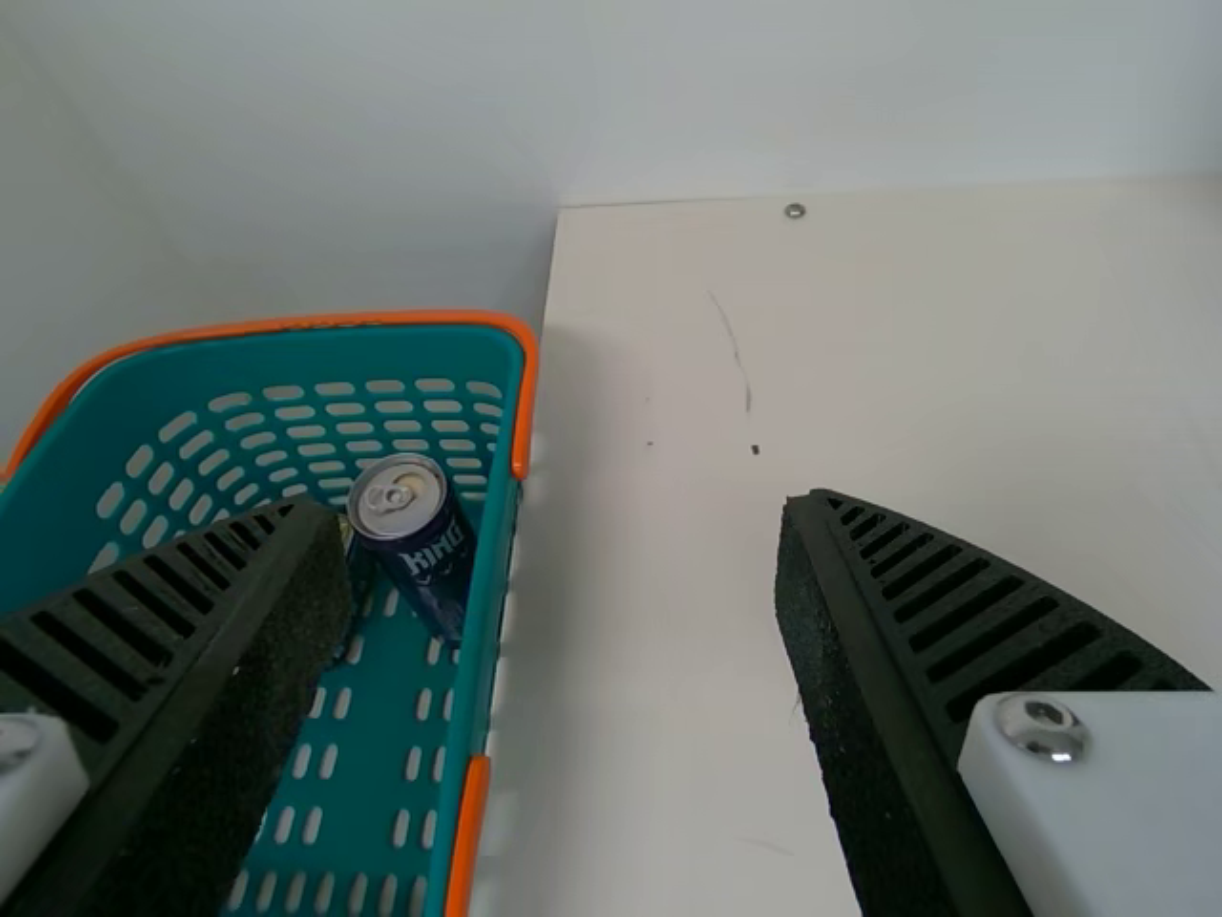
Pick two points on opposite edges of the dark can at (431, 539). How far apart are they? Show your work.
Actual size ≈ 5.3 cm
Edge pixels: (389, 575), (462, 514)
Size in pixels = √((462 − 389)² + (575 − 514)²) = 95 px
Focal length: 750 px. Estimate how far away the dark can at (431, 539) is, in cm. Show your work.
Distance from the camera = focal length × actual size / size in pixels = 750 × 5.3 / 95 = 41.8 cm
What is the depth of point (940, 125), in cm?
48.7
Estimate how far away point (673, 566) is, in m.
0.375
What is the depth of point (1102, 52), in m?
0.445
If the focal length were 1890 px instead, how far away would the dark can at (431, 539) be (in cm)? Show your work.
Distance from the camera = focal length × actual size / size in pixels = 1890 × 5.3 / 95 = 105.4 cm
